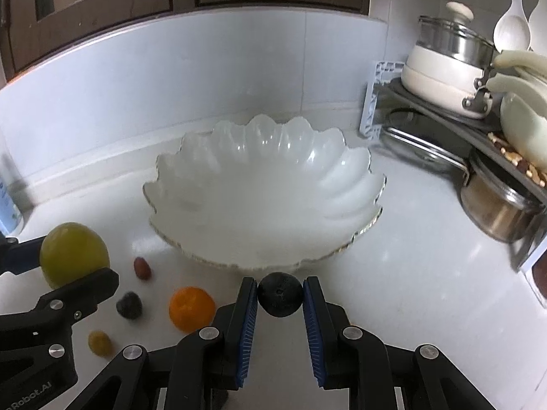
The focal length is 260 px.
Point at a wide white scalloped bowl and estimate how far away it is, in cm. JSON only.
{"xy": [263, 194], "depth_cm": 35.3}
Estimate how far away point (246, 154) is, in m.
0.389
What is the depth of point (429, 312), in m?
0.232
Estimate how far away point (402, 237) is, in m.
0.310
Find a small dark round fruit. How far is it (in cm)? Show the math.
Pixel: (279, 290)
Edge pixels: (264, 277), (296, 310)
Apparent size = √((296 - 264)² + (310 - 277)²) = 46 px
Actual size ≈ 2.2 cm
Depth = focal length × actual size / apparent size = 260 × 2.2 / 46 = 12.4 cm
